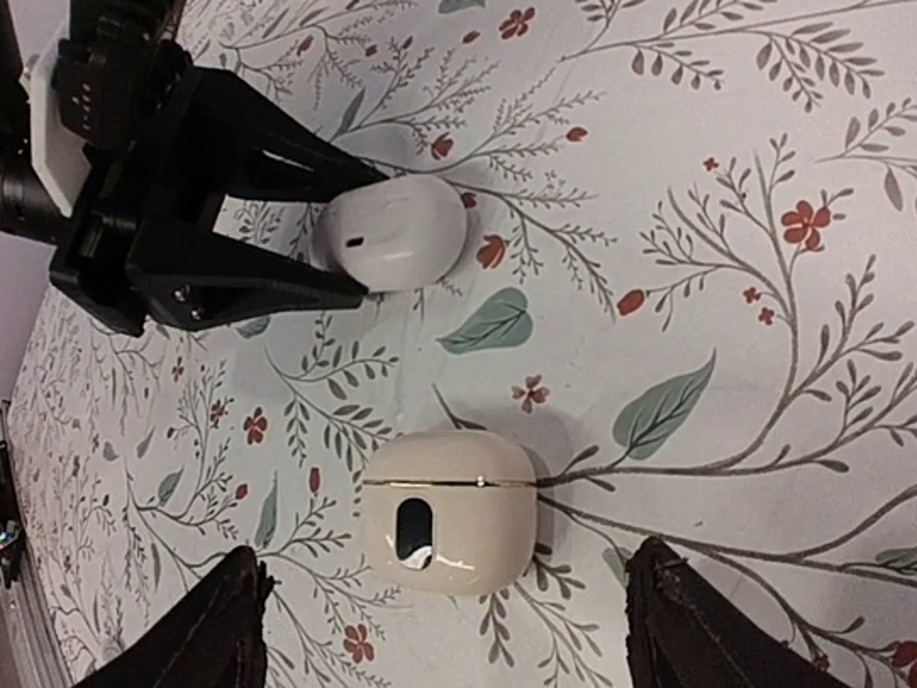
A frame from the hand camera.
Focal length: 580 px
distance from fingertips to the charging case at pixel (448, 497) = 0.04 metres
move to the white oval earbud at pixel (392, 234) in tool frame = Left: 0.02 metres, up: 0.02 metres, forward: 0.11 metres
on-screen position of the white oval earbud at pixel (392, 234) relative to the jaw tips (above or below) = Above
